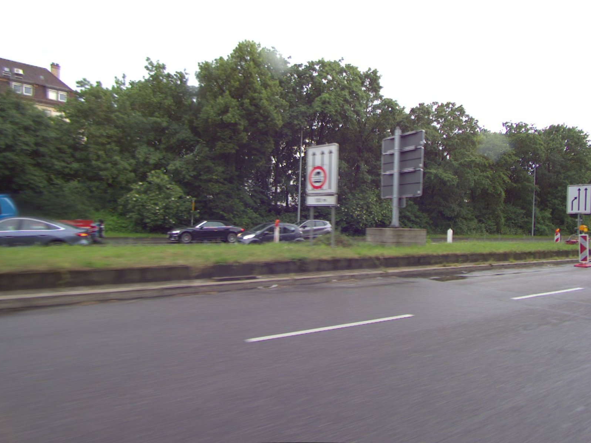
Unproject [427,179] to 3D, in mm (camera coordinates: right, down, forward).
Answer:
(14569, -4498, 39847)

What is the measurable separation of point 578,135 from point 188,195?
54.7m

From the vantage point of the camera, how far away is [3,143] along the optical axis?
2269cm

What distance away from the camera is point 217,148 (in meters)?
28.3

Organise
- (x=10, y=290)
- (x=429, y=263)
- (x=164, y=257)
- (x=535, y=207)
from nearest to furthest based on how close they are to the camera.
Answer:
(x=10, y=290)
(x=164, y=257)
(x=429, y=263)
(x=535, y=207)

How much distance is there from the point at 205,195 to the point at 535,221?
44812 mm

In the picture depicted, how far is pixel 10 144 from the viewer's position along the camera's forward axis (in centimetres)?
2368

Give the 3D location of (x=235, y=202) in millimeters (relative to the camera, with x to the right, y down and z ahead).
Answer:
(-5144, -1550, 31156)

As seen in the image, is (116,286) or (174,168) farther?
(174,168)

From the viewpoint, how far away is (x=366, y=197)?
1378 inches

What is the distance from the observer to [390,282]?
363 inches

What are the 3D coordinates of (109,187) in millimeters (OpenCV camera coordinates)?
(-15239, -2691, 30275)

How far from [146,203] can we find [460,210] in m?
35.6

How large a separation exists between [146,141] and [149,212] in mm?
7236

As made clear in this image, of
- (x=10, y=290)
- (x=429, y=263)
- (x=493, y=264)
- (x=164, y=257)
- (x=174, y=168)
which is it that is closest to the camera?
(x=10, y=290)

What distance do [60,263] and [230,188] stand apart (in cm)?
2342

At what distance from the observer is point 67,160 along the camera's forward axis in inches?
1155

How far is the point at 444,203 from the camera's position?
135ft

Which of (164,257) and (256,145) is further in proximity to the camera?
(256,145)

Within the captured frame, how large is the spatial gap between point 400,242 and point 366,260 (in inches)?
143

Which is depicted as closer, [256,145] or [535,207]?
[256,145]

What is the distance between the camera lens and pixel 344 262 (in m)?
10.6

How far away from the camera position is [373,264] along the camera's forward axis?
11040 mm
